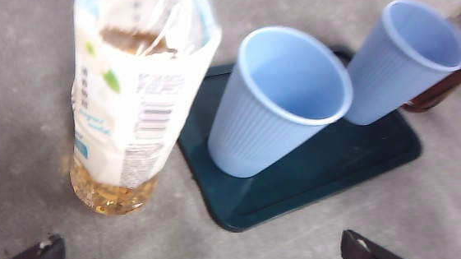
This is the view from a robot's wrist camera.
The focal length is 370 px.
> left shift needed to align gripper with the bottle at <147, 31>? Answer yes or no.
Yes.
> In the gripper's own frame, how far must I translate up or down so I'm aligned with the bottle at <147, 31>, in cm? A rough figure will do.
6 cm up.
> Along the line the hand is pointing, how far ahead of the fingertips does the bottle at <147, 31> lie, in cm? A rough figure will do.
5 cm.
